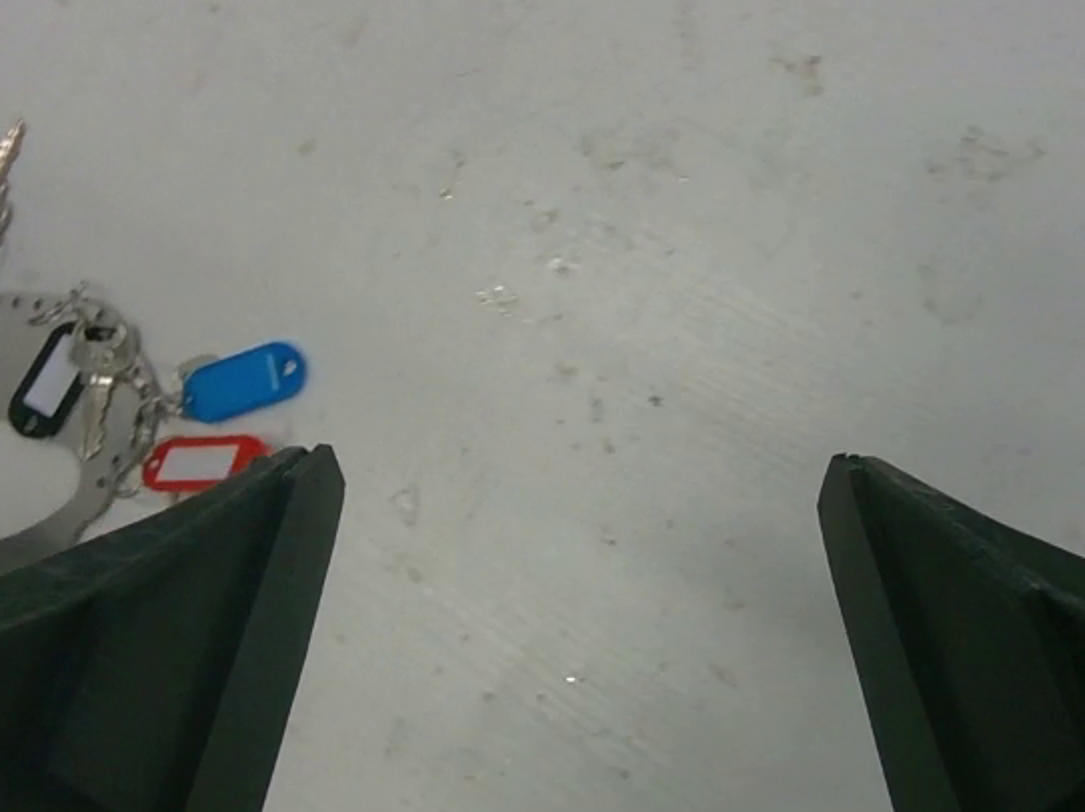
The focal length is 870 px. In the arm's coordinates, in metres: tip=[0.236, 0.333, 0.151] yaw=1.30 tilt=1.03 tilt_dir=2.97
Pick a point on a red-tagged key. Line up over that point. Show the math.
Red-tagged key: at (191, 465)
Going straight down, the gripper lands at: (658, 475)
Gap right in the image ≈ -0.169 m
Gap up in the image ≈ 0.004 m
Image right, in the arm's axes = (cos(yaw), sin(yaw)) = (cos(1.30), sin(1.30)) = (0.267, 0.964)
Image up, in the arm's axes = (-sin(yaw), cos(yaw)) = (-0.964, 0.267)
Move = gap right * image right + gap up * image up = -0.169 * (0.267, 0.964) + 0.004 * (-0.964, 0.267) = (-0.049, -0.162) m
Goal = tip + move = (0.236, 0.333) + (-0.049, -0.162) = (0.187, 0.171) m
Length of the move = sqrt((-0.049)^2 + (-0.162)^2) = 0.169 m
Already lined up (within 0.02 m)? 0.169 >= 0.02, so no
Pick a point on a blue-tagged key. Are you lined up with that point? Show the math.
Blue-tagged key: at (255, 379)
Going straight down, the gripper lands at: (658, 475)
Gap right in the image ≈ -0.149 m
Gap up in the image ≈ 0.035 m
Image right, in the arm's axes = (cos(yaw), sin(yaw)) = (cos(1.30), sin(1.30)) = (0.267, 0.964)
Image up, in the arm's axes = (-sin(yaw), cos(yaw)) = (-0.964, 0.267)
Move = gap right * image right + gap up * image up = -0.149 * (0.267, 0.964) + 0.035 * (-0.964, 0.267) = (-0.074, -0.134) m
Goal = tip + move = (0.236, 0.333) + (-0.074, -0.134) = (0.162, 0.199) m
Length of the move = sqrt((-0.074)^2 + (-0.134)^2) = 0.153 m
Lined up (within 0.02 m)? 0.153 >= 0.02, so no
